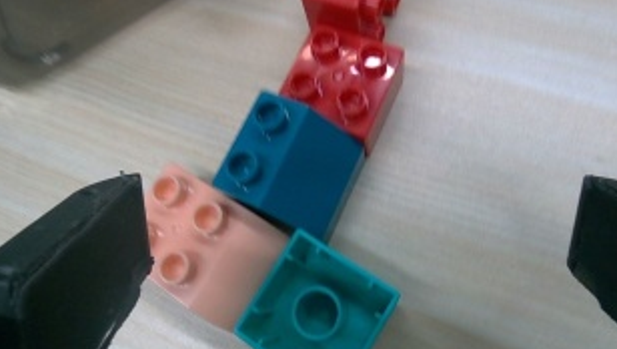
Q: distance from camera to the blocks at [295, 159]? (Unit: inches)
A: 4.8 inches
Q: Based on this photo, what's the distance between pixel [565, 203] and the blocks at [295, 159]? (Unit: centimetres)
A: 8.4 centimetres
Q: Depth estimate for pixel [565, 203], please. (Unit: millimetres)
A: 131 millimetres
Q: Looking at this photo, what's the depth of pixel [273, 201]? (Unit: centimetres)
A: 11.9 centimetres
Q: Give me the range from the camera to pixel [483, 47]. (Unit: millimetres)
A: 150 millimetres
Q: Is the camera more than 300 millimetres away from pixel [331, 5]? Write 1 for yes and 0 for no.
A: 0
